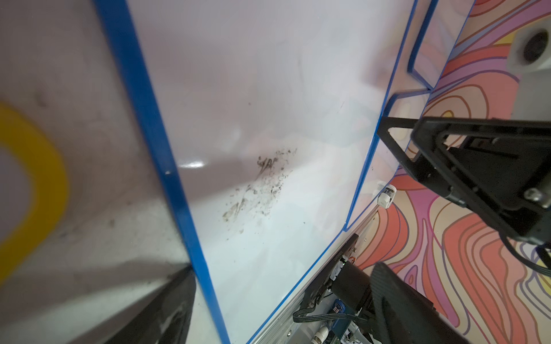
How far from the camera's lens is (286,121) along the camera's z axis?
0.332 ft

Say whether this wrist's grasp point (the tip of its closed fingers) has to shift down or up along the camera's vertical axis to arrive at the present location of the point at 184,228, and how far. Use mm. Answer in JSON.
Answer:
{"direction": "up", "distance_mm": 27}

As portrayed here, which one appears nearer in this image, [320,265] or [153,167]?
[153,167]

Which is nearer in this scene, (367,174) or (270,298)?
(270,298)

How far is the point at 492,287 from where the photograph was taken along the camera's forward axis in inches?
17.67

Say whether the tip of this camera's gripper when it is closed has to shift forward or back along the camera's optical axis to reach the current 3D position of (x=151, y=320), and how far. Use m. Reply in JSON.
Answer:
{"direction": "back", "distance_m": 0.029}

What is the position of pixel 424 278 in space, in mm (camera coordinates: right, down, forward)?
(416, 288, 540)

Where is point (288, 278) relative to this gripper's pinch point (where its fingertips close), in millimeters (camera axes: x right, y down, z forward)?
(14, 60, 114)

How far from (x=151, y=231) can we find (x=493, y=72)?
620mm

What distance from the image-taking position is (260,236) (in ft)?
0.427

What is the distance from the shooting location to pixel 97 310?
6.9 centimetres

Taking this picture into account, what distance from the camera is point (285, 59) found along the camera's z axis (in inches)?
3.23

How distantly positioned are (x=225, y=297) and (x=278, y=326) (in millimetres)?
175

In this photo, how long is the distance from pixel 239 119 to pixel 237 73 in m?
0.016

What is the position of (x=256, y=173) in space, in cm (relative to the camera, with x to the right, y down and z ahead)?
(-1.0, 0.2, 10.1)

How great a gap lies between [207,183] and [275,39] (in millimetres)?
60

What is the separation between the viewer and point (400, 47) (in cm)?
17.7

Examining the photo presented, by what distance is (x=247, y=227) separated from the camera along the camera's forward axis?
116 millimetres

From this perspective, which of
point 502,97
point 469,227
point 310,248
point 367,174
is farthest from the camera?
point 469,227

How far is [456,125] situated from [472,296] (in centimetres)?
60.5

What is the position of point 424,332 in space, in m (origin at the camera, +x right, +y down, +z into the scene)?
(0.047, 0.048, 0.061)

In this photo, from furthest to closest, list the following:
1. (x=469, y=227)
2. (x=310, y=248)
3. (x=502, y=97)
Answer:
(x=469, y=227) → (x=502, y=97) → (x=310, y=248)

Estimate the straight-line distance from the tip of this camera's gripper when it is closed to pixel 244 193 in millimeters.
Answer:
43

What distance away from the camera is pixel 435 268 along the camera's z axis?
0.519 meters

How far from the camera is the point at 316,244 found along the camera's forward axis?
0.791ft

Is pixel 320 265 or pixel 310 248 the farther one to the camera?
pixel 320 265

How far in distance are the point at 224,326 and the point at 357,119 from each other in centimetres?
18.8
